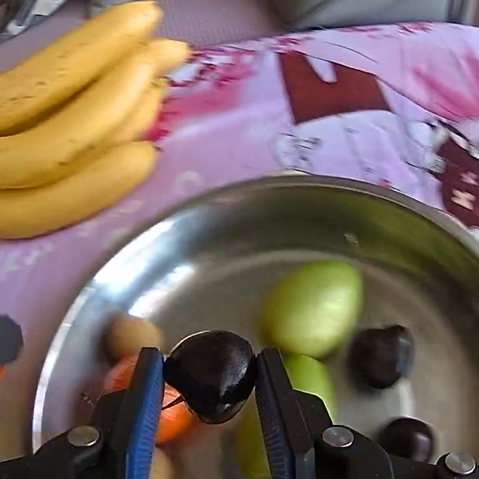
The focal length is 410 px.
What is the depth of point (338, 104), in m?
0.29
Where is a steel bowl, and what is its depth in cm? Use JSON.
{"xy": [198, 270], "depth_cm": 22.2}
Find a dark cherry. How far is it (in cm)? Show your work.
Pixel: (210, 369)
Endpoints: (184, 339), (244, 402)
Span in pixels = sqrt((244 - 184)^2 + (402 - 339)^2) = 87 px
Physical span ≈ 2.7 cm
Depth = focal length * physical span / span in pixels = 410 * 2.7 / 87 = 12.7 cm
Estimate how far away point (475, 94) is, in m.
0.27
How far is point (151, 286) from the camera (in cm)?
21.6
